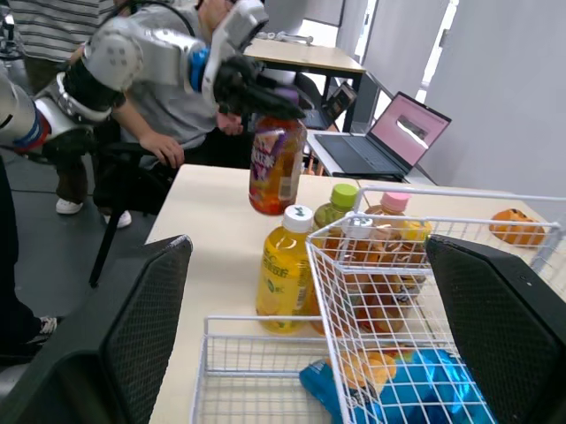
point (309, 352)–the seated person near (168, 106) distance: 94.1 cm.
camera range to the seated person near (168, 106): 108.4 cm.
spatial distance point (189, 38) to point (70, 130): 17.6 cm.
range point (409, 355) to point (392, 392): 3.9 cm.
